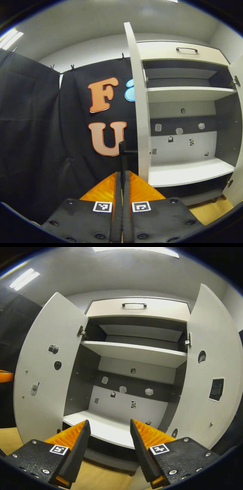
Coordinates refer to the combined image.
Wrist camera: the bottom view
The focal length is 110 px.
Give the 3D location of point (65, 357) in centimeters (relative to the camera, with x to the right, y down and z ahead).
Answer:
(-24.5, -5.8, 42.8)

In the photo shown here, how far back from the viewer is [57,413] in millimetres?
410

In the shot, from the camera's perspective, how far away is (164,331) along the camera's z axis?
0.549 metres

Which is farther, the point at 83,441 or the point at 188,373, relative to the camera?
the point at 188,373

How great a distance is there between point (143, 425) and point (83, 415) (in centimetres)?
62.0

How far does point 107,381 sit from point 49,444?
705 mm

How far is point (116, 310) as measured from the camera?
489 millimetres

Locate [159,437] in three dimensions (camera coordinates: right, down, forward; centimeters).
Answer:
(4.2, 8.0, 8.6)

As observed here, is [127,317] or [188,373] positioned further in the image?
[127,317]

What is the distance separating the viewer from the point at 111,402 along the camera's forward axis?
73.0cm

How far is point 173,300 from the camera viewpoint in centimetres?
41.9

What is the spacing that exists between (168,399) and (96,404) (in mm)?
513

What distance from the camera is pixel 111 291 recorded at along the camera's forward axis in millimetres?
1528

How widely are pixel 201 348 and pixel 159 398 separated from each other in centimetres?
50.0

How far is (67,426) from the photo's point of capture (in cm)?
47.0

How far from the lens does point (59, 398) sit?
42.2 centimetres

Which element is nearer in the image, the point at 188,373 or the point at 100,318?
the point at 188,373
